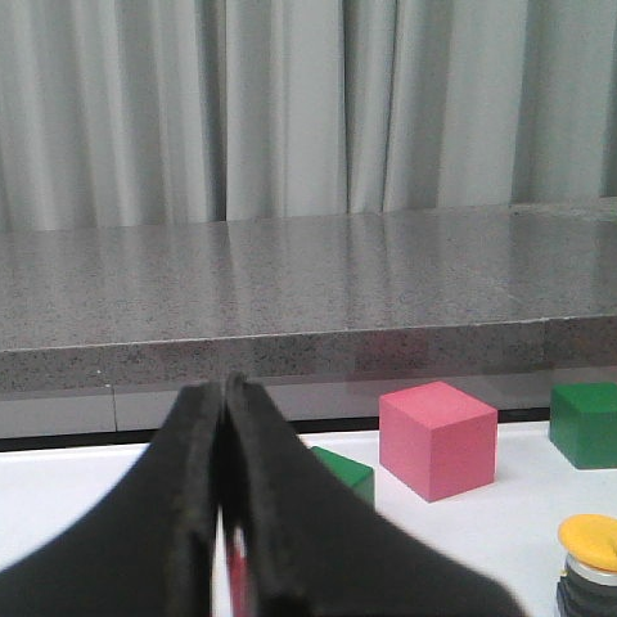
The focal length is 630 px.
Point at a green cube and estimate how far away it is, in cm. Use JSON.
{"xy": [589, 431], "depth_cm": 47.5}
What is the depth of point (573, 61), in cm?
106.2
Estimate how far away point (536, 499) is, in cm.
45.1
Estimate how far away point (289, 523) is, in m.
0.069
